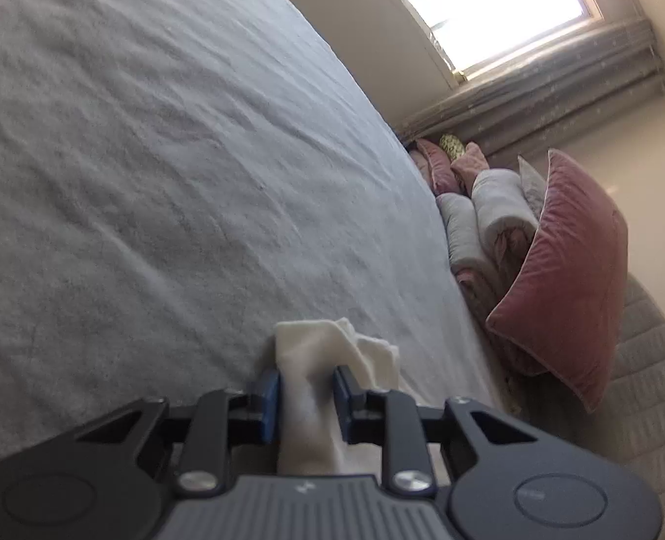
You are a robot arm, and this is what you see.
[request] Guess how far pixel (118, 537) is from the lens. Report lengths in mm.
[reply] 38 mm
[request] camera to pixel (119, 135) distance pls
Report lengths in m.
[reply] 0.141 m
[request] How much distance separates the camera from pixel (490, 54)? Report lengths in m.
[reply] 2.040 m
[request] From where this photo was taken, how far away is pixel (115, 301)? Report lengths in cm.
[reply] 10.8 cm
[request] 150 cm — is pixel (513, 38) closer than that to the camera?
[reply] no
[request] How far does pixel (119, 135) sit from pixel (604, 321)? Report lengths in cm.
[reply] 98.1 cm
